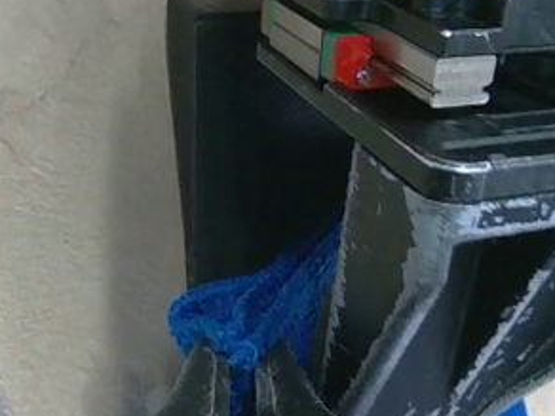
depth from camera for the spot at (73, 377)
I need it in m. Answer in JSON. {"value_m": 0.186}
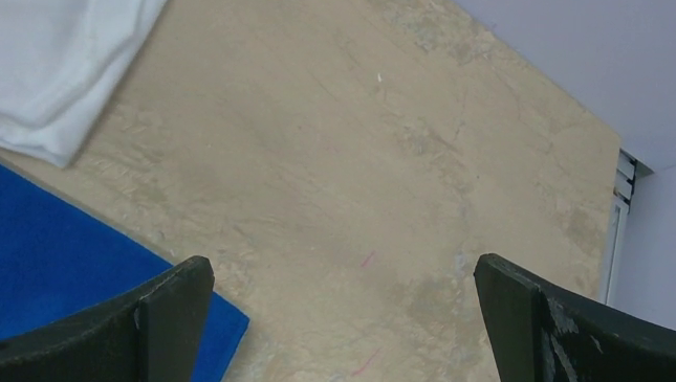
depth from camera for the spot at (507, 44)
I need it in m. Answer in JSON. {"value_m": 0.485}
